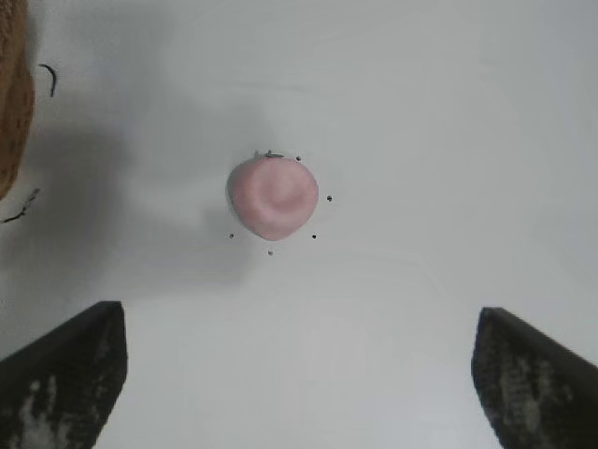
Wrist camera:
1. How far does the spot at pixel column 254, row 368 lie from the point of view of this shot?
I'd estimate 12in.
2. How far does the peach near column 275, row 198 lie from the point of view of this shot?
I'd estimate 12in.
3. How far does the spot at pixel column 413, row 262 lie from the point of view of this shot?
I'd estimate 13in.
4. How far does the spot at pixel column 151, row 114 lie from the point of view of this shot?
I'd estimate 13in.
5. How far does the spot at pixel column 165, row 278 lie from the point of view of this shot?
I'd estimate 13in.
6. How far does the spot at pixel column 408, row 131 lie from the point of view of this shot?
I'd estimate 13in.
